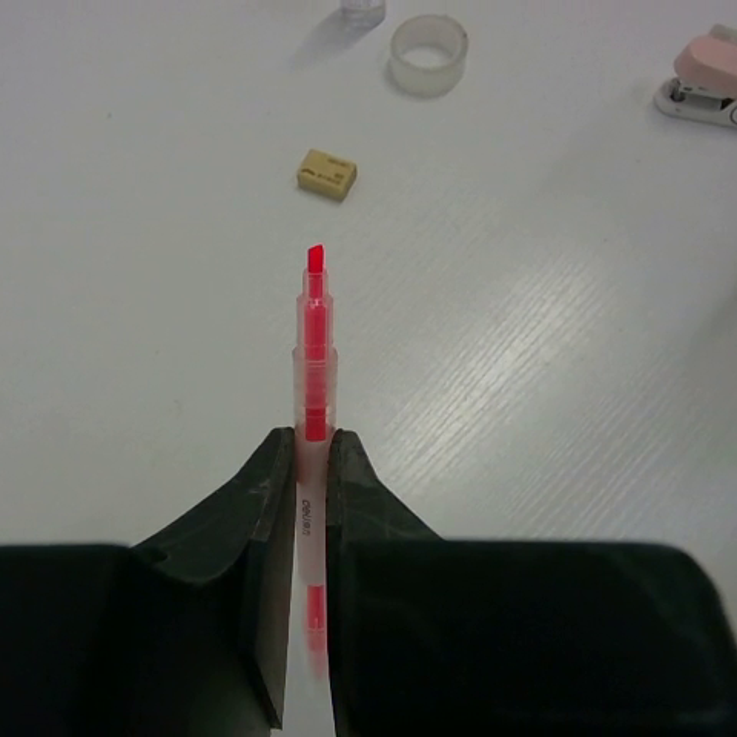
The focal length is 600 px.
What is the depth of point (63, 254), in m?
0.38
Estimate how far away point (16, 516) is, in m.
0.33
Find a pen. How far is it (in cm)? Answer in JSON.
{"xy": [317, 360], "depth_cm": 12.9}
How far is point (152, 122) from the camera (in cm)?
41.0
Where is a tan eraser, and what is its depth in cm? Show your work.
Location: (326, 175)
Edge pixels: (299, 166), (352, 183)
Size in the image = √((352 - 299)² + (183 - 166)²) = 56 px
Physical size ≈ 3.6 cm
Depth = focal length × physical size / size in the image = 600 × 3.6 / 56 = 38.6 cm
